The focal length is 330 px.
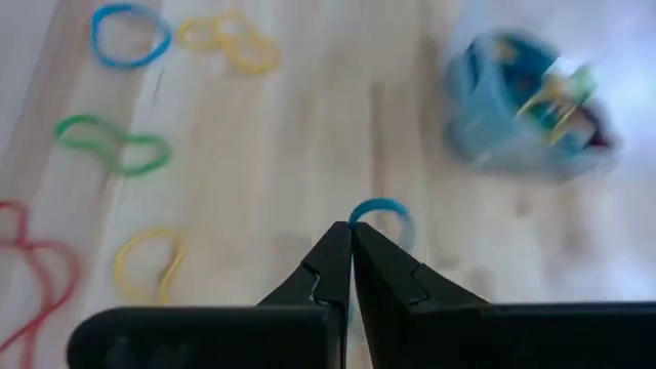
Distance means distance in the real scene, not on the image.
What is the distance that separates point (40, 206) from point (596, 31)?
530 millimetres

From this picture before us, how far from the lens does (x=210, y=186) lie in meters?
0.23

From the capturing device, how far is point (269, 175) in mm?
241

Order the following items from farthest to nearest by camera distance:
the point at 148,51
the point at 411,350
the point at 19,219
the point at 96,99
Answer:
1. the point at 148,51
2. the point at 96,99
3. the point at 19,219
4. the point at 411,350

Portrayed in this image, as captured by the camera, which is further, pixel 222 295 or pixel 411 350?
pixel 222 295

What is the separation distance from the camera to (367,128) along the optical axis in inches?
10.56

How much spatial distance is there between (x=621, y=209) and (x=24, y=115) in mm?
469

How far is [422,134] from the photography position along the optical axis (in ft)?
0.90

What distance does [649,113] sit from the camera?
32.9 cm

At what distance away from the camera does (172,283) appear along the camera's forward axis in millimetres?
206

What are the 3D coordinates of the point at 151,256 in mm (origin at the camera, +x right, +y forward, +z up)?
(-111, 209, -46)

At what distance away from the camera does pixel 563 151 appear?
0.26 meters

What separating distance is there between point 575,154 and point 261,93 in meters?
0.25

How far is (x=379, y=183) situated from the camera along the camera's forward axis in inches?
9.96

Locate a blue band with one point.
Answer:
(379, 211)

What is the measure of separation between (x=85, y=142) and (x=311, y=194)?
159 millimetres

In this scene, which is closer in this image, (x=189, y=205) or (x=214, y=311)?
(x=214, y=311)

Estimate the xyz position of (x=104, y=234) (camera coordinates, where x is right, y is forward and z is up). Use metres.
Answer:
(-0.141, 0.209, -0.032)
